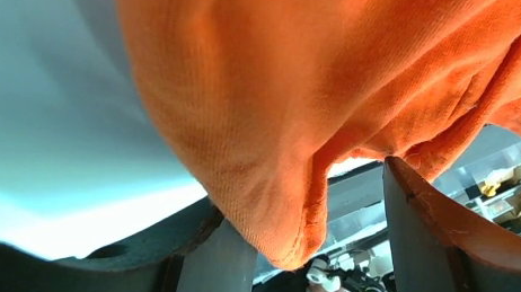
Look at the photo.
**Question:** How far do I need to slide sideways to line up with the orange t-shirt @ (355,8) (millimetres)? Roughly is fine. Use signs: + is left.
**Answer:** -7

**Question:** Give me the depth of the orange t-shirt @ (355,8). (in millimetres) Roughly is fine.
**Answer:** 82

